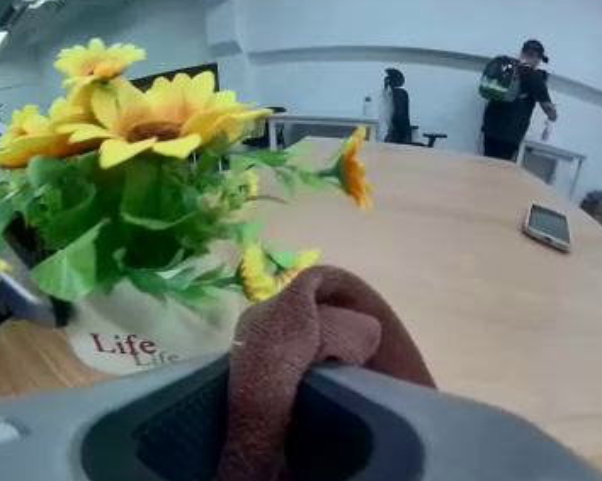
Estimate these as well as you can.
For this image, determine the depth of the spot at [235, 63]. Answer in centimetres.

Roughly 270.5 centimetres from the viewpoint.

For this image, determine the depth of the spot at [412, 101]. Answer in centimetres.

Roughly 251.9 centimetres from the viewpoint.

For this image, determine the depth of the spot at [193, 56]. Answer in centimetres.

Roughly 273.7 centimetres from the viewpoint.

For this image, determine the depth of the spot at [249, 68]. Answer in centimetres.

Roughly 279.8 centimetres from the viewpoint.

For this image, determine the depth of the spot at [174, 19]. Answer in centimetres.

Roughly 246.5 centimetres from the viewpoint.

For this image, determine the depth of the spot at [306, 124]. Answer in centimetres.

Roughly 303.1 centimetres from the viewpoint.

